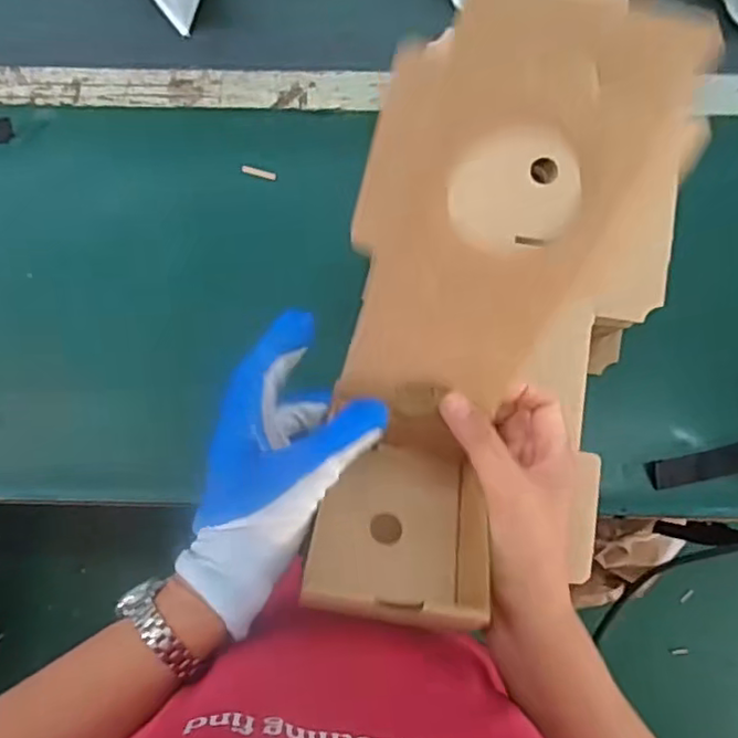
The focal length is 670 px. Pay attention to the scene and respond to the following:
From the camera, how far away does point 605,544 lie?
1.235m

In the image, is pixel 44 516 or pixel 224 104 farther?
pixel 44 516

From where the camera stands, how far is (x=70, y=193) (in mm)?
588

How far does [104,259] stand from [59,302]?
0.054m

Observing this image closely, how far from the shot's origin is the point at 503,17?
9.82 inches

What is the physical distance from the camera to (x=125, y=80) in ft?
2.002

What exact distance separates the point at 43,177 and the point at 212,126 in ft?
0.509

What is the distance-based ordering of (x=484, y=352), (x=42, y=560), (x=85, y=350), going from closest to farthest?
1. (x=484, y=352)
2. (x=85, y=350)
3. (x=42, y=560)

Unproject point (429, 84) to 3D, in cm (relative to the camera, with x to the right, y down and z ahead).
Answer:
(2.1, -10.4, 26.2)

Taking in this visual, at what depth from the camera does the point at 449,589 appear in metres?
0.382

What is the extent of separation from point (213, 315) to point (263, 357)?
20.7 cm

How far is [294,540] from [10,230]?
0.421 meters

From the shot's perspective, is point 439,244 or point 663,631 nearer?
point 439,244

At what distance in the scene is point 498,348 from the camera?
1.176 feet

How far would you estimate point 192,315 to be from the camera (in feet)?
1.900

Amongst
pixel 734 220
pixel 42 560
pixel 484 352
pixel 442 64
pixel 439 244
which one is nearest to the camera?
pixel 442 64

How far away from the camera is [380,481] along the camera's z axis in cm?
41.7

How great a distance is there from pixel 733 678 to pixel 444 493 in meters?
1.165

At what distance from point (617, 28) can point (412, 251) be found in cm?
11.4

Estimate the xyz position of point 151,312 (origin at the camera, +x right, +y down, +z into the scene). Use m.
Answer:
(-0.189, -0.048, 0.577)

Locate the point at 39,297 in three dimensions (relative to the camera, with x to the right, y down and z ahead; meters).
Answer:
(-0.288, -0.062, 0.573)

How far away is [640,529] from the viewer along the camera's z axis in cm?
120.9
